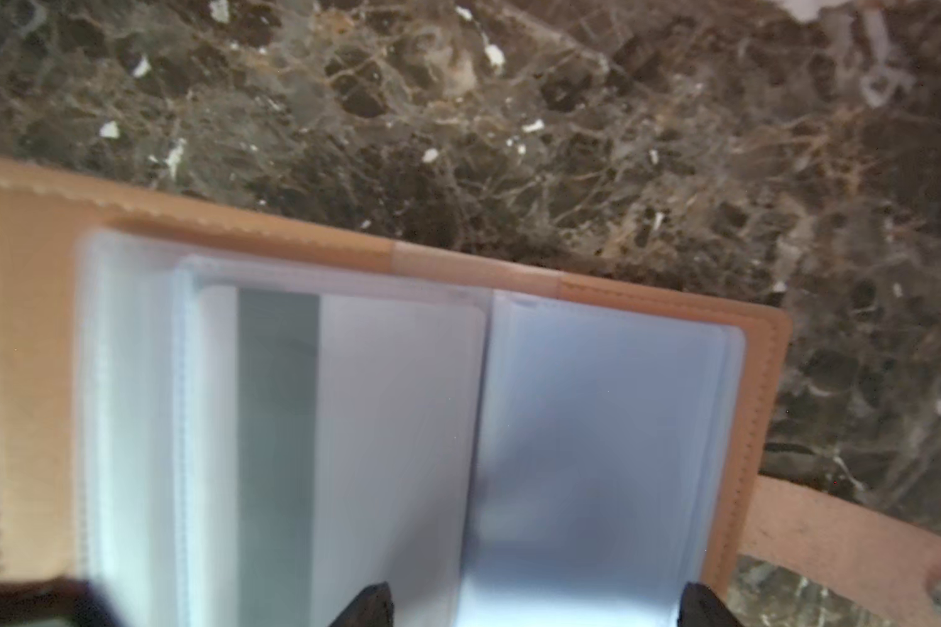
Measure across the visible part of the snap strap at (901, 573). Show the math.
Actual size ≈ 2.3 cm
Edge pixels: (881, 617), (922, 529)
Apparent size = √((922 - 881)² + (617 - 529)²) = 97 px
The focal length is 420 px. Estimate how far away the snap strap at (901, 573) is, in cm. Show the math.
Distance = focal length · actual size / apparent size = 420 · 2.3 / 97 = 10.0 cm
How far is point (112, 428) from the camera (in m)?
0.066
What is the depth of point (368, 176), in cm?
11.9
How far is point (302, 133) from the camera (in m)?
0.120
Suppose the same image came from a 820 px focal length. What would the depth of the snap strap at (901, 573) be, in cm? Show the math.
Distance = focal length · actual size / apparent size = 820 · 2.3 / 97 = 19.4 cm
